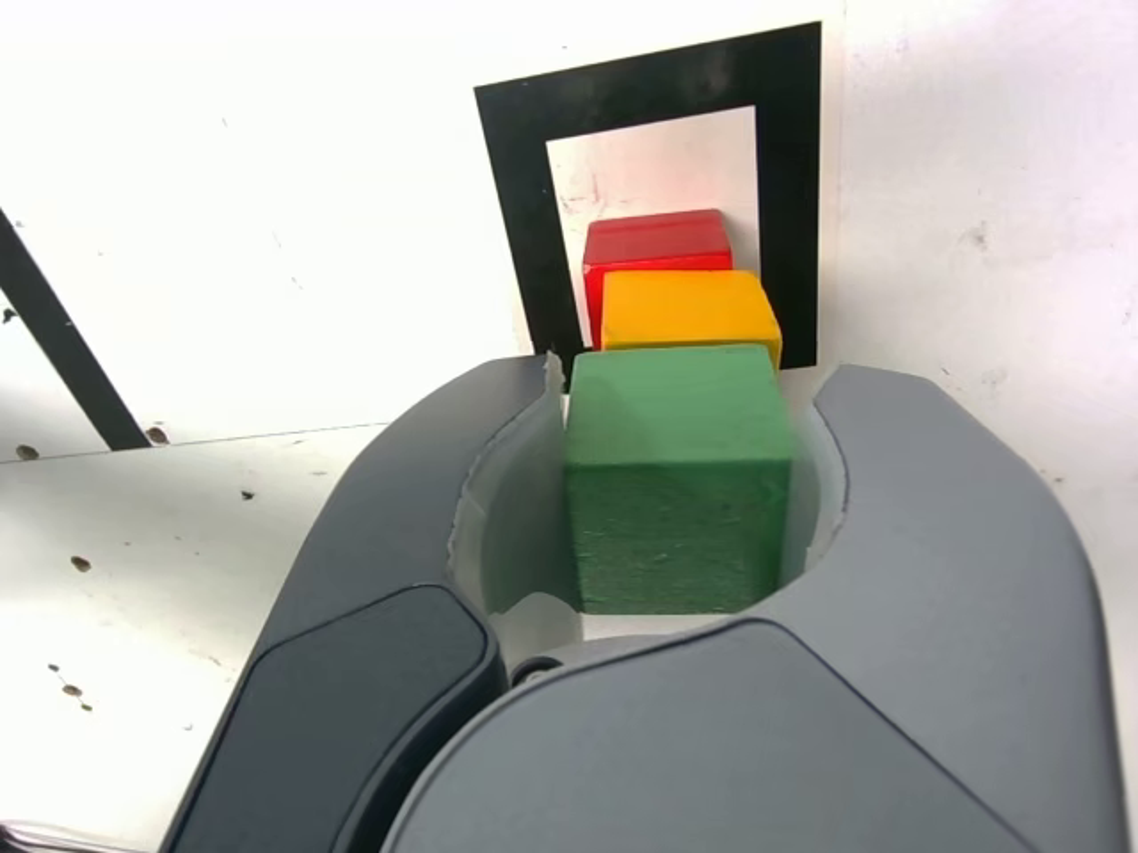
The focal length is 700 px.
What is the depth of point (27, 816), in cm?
49.2
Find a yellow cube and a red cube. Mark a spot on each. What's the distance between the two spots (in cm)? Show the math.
Yellow cube: pixel (653, 310), depth ≈ 16.7 cm
Red cube: pixel (665, 240), depth ≈ 19.6 cm
Difference across the image ≈ 2.6 cm
Depth difference = 19.6 - 16.7 = 2.9 cm
Distance = sqrt(difference across the image^2 + depth difference^2) = sqrt(2.6^2 + 2.9^2) = 3.9 cm
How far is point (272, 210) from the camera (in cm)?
22.6
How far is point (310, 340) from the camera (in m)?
0.252
